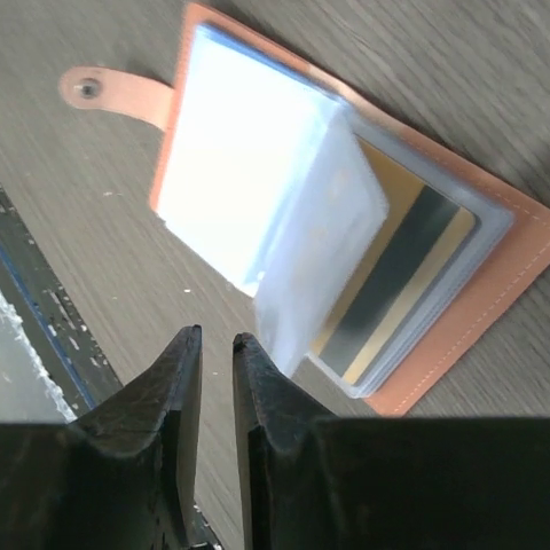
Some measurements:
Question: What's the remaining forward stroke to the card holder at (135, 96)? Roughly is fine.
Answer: That'd be 0.13m.

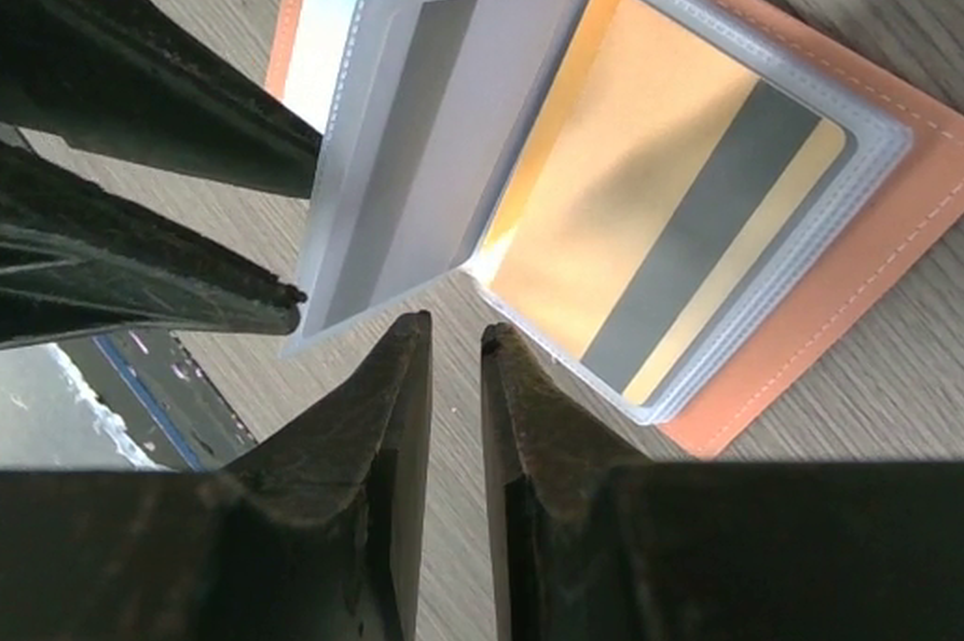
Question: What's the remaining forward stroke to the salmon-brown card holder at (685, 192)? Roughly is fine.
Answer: That'd be 0.03m.

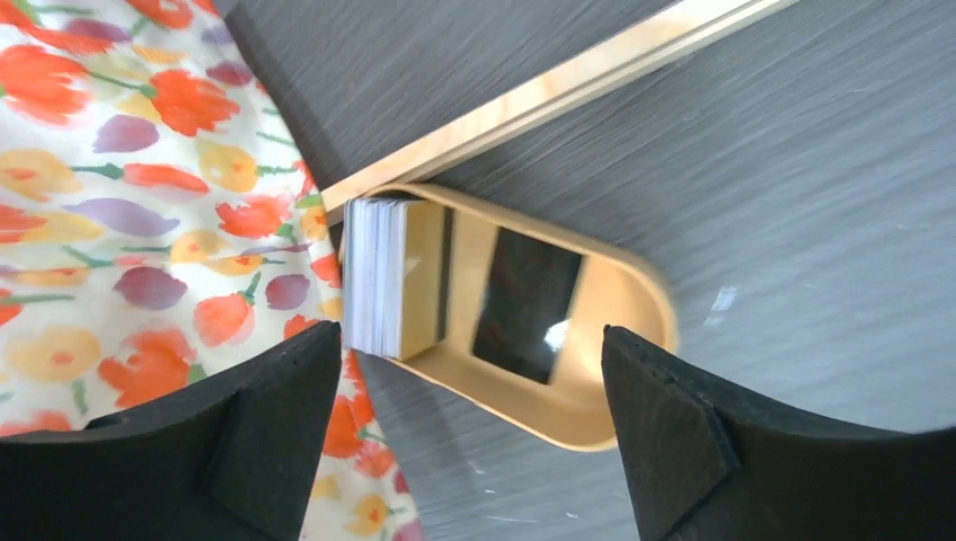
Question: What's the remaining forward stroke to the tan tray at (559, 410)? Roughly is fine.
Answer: That'd be 0.04m.

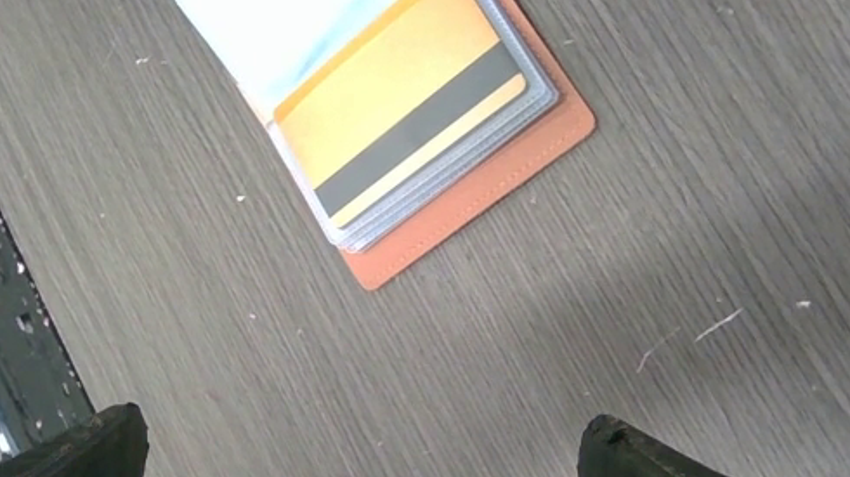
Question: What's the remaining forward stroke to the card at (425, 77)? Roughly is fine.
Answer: That'd be 0.15m.

